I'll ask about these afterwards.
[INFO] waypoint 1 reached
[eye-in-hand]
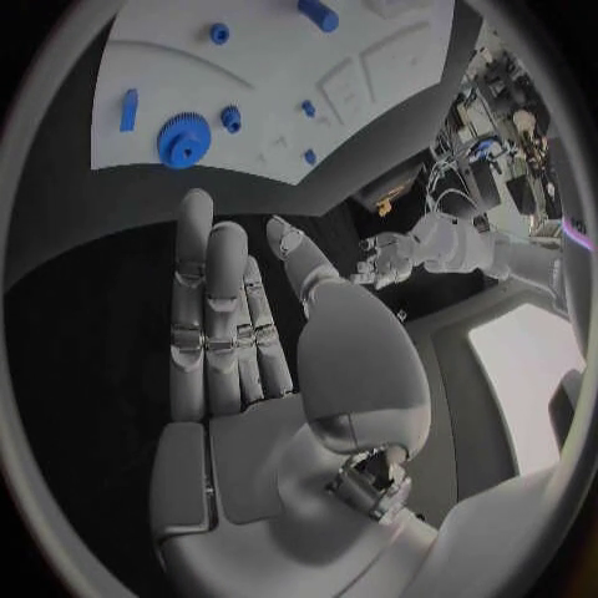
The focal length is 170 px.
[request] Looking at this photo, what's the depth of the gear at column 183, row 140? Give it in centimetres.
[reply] 11.5 cm
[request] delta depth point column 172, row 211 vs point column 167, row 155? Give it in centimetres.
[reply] 10.0 cm
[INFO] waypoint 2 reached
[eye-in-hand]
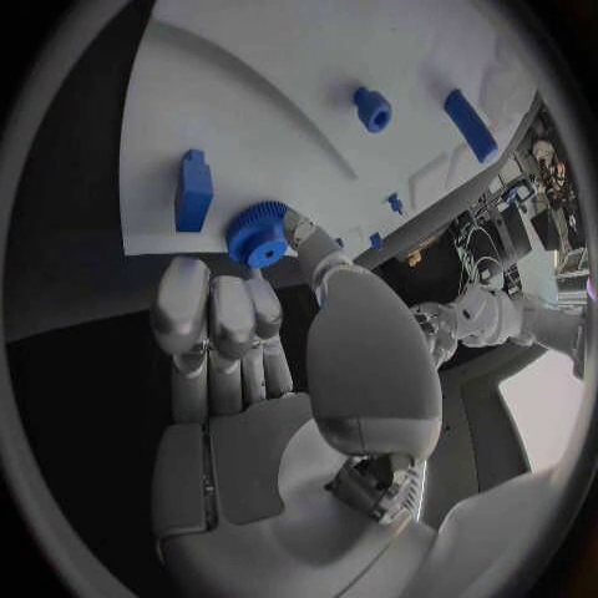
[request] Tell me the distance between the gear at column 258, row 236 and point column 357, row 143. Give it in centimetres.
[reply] 8.4 cm
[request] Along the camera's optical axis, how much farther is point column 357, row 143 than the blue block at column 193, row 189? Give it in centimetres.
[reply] 3.3 cm
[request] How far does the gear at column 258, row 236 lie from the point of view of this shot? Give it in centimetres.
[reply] 11.5 cm
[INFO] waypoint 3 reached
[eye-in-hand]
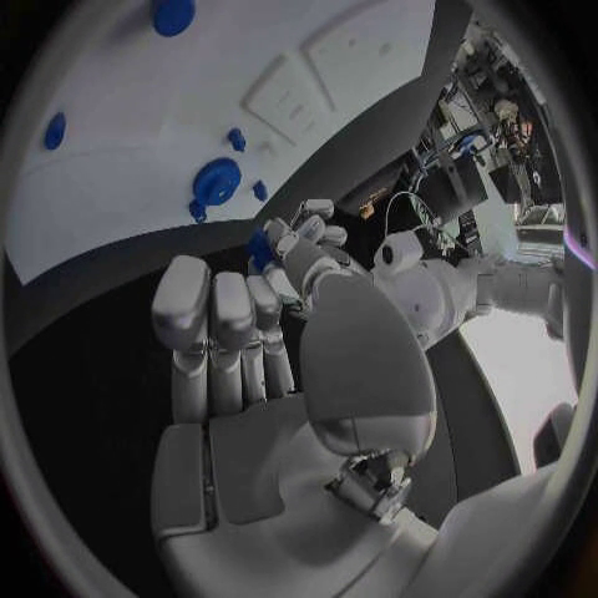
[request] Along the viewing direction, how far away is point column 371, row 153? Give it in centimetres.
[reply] 36.5 cm
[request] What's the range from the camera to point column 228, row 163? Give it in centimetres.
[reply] 15.3 cm
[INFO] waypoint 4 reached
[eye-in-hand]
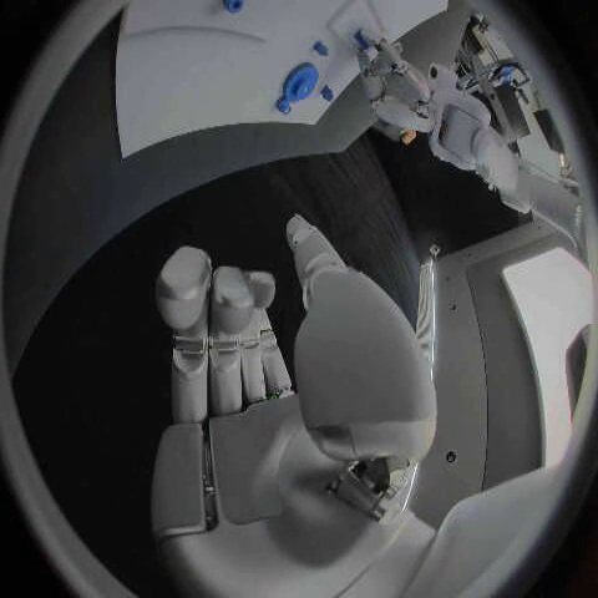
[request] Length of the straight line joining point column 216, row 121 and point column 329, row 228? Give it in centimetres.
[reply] 96.3 cm
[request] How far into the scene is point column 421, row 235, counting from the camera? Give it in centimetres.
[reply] 225.1 cm
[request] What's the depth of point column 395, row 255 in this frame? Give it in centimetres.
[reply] 171.8 cm
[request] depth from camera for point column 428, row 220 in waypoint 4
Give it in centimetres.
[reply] 210.7 cm
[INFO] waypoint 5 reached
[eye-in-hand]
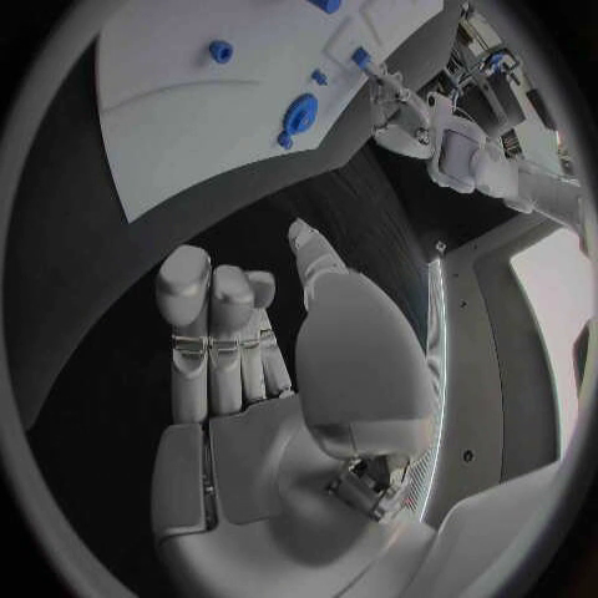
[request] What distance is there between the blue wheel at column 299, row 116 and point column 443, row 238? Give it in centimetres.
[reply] 314.4 cm
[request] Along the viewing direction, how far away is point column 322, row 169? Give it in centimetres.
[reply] 51.4 cm
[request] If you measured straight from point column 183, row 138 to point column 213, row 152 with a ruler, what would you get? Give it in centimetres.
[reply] 4.9 cm
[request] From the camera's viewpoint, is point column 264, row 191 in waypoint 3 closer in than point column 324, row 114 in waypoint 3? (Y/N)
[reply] N
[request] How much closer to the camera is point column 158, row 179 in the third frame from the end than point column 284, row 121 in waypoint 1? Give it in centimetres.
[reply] 7.1 cm
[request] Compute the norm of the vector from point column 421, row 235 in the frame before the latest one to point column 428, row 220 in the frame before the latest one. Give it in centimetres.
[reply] 23.0 cm
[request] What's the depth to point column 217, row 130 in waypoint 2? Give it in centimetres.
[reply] 5.6 cm
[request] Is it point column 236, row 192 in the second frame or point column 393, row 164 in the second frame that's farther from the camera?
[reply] point column 393, row 164 in the second frame
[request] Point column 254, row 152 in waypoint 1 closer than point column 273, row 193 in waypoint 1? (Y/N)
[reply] Y
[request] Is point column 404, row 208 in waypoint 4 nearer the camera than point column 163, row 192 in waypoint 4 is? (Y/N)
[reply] N
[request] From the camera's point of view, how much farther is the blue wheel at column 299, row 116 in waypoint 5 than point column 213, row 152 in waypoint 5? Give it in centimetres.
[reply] 3.1 cm
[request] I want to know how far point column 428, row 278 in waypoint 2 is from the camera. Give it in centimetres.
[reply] 210.8 cm
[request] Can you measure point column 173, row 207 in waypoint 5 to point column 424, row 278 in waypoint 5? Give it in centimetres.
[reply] 287.9 cm
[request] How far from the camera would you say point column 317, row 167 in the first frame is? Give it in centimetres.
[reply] 35.7 cm
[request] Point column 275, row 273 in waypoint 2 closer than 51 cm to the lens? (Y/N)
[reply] Y
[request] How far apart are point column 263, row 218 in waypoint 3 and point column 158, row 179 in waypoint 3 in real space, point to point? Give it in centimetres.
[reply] 29.0 cm
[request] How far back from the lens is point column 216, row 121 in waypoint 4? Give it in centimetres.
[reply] 16.1 cm
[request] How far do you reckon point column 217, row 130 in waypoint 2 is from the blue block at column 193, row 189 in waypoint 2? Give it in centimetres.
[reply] 2.8 cm
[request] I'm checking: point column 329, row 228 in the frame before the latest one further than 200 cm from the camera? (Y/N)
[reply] N
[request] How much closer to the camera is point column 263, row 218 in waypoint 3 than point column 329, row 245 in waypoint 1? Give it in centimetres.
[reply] 114.0 cm
